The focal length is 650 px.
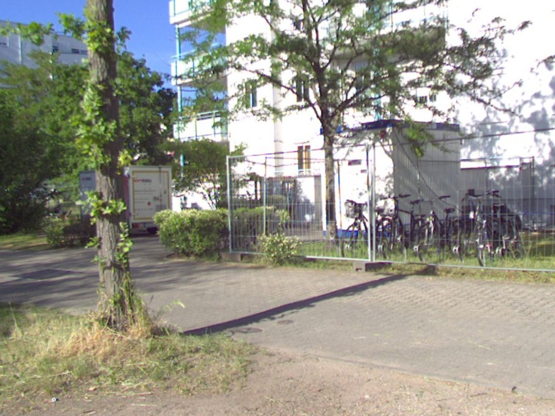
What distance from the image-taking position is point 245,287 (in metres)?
9.31

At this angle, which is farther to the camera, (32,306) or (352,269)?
(352,269)

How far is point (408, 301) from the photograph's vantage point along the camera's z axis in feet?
24.6

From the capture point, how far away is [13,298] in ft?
32.8

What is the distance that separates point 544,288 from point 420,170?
8.78 metres

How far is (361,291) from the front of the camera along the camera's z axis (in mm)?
8426

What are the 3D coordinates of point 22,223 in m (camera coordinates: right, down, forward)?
(-8.75, 0.53, 22.62)

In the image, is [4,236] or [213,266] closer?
[213,266]

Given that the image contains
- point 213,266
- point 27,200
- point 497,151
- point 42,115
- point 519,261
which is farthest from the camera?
point 42,115

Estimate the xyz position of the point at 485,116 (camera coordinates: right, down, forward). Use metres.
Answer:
(6.34, -2.70, 19.64)

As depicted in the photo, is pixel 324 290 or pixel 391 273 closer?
pixel 324 290

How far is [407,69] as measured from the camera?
41.8 feet

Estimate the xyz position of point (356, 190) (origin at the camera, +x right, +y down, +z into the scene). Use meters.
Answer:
(2.02, -0.43, 16.47)

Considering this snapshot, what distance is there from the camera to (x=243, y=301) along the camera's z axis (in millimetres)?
8452

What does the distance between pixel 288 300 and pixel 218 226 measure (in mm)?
4757

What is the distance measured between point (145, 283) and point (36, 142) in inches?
591

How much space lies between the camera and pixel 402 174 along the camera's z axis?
1587 cm

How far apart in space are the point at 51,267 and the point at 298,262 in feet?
18.0

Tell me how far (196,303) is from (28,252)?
10.9 metres

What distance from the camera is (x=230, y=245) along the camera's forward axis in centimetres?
1270

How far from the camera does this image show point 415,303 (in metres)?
7.42

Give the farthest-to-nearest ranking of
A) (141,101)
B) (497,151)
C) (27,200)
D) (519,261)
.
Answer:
1. (141,101)
2. (27,200)
3. (497,151)
4. (519,261)

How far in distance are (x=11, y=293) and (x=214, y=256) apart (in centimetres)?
423
